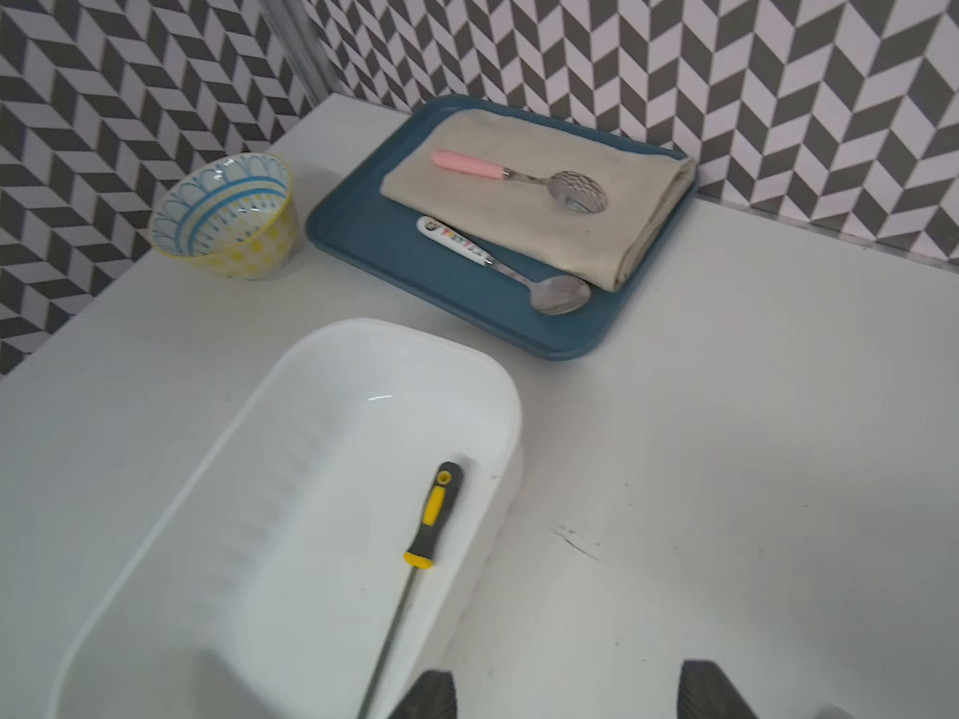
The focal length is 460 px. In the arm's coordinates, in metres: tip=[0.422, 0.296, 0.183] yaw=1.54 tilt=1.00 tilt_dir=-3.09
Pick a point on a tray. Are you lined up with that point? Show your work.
Tray: at (362, 227)
Spot straight below the gripper: (578, 693)
Error right in the image ≈ -0.176 m
Error up in the image ≈ 0.338 m
Image right, in the arm's axes = (cos(yaw), sin(yaw)) = (cos(1.54), sin(1.54)) = (0.031, 1.000)
Image up, in the arm's axes = (-sin(yaw), cos(yaw)) = (-1.000, 0.031)
Move = error right × image right + error up × image up = -0.176 × (0.031, 1.000) + 0.338 × (-1.000, 0.031) = (-0.343, -0.166) m
New position = tip + move = (0.422, 0.296) + (-0.343, -0.166) = (0.079, 0.130) m
Length of the move = √((-0.343)² + (-0.166)²) = 0.381 m
Lined up (within 0.02 m)? 0.381 ≥ 0.02, so no
